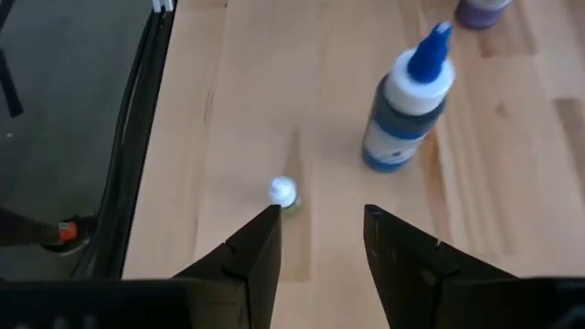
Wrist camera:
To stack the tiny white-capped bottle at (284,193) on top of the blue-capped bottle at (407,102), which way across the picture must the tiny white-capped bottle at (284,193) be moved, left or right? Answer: Right
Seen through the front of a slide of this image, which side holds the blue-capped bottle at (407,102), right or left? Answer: Right
